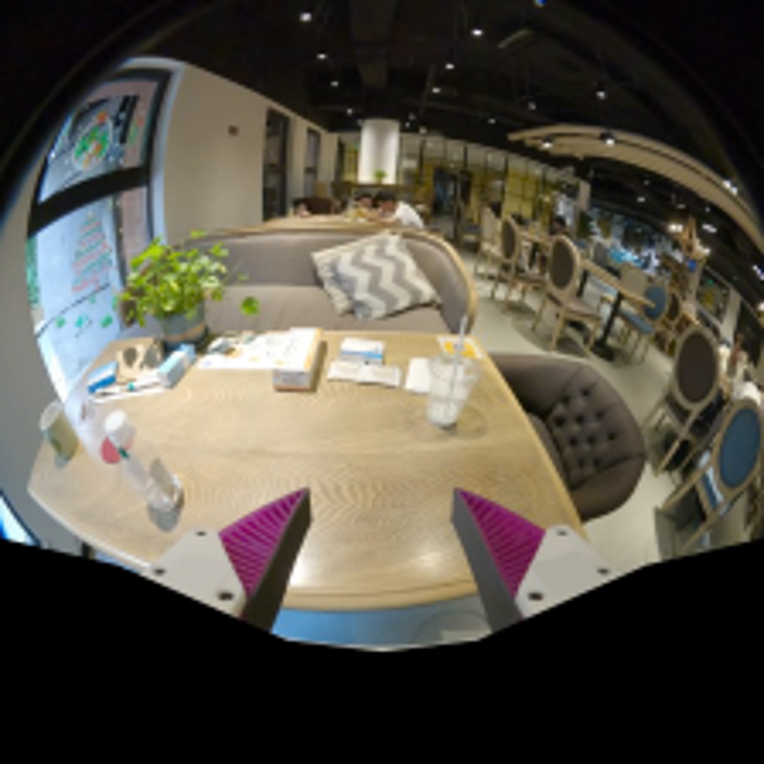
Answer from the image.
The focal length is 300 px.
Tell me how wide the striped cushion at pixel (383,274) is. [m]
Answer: 0.440
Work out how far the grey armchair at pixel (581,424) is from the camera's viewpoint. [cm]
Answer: 77.5
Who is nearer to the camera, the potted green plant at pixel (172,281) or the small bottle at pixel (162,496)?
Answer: small bottle
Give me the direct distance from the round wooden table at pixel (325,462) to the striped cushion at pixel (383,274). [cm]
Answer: 105.8
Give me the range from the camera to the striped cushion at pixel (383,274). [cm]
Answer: 129.8
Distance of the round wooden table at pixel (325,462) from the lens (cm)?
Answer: 43.5
